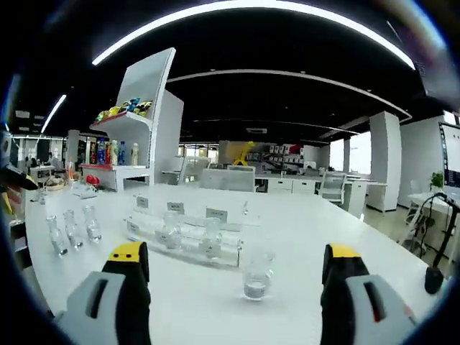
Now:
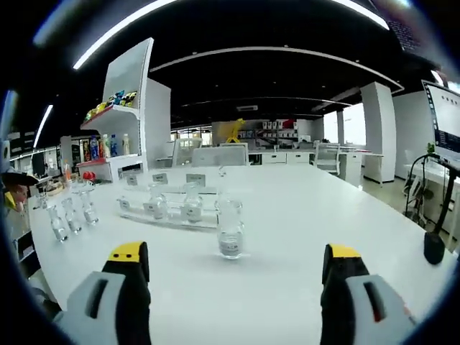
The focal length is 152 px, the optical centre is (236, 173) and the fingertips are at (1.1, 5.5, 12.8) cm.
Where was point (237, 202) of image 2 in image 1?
[271, 254]
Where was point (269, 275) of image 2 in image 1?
[291, 316]
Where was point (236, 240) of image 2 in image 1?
[262, 284]
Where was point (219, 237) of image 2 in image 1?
[245, 280]
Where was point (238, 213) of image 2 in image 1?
[271, 262]
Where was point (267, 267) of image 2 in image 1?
[289, 308]
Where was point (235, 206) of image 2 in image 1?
[268, 257]
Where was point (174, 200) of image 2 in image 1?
[191, 232]
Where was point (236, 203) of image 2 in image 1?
[270, 255]
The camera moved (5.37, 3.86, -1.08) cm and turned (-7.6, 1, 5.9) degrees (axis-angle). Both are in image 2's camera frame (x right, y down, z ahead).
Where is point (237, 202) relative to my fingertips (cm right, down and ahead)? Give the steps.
In image 1: (271, 254)
Lens distortion: too large to triangulate
Depth ≈ 21.9 cm
Right of the camera = (x - centre x) · depth / focal length = (237 - 236) · 21.9 / 152 = 0.1 cm
Down from the camera = (y - centre y) · depth / focal length = (202 - 173) · 21.9 / 152 = 4.2 cm
Offset = (right, down, depth) - fingertips = (0.1, 4.2, 21.9) - (1.1, 5.5, 12.8) = (-1.0, -1.3, 9.1) cm
Between the fingers? no
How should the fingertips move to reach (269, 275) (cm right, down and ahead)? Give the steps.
In image 1: (291, 316)
Lens distortion: too large to triangulate
Depth ≈ 17.8 cm
Right of the camera ≈ 4.7 cm
Down from the camera ≈ 14.7 cm
Offset = (right, down, depth) - fingertips = (4.7, 14.7, 17.8) - (1.1, 5.5, 12.8) = (3.6, 9.2, 5.0) cm
Between the fingers? no
